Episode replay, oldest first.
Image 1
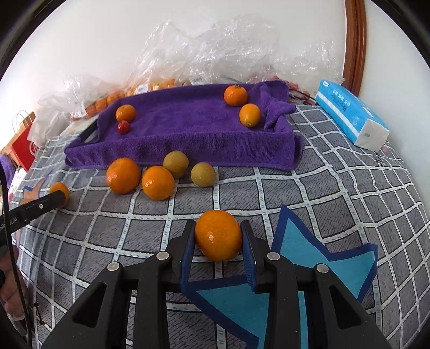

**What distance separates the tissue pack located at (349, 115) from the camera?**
0.189 m

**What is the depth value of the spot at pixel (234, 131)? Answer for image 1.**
0.159 m

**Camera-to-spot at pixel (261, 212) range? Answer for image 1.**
0.138 m

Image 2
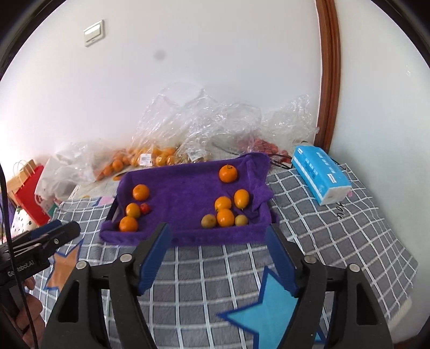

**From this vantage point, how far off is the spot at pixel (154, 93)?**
0.445 m

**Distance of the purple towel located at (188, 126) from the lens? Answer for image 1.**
0.236 m

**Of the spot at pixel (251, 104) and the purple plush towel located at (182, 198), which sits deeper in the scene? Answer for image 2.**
The spot at pixel (251, 104)

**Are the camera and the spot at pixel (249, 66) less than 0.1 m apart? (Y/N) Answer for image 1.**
N

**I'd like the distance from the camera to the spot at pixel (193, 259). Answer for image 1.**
0.112 m

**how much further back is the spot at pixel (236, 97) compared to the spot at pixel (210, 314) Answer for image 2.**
0.302 m

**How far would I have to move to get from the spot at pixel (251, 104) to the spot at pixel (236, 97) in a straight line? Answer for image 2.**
0.056 m

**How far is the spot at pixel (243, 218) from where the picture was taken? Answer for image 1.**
0.136 m

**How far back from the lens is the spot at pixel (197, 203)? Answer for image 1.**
0.148 m

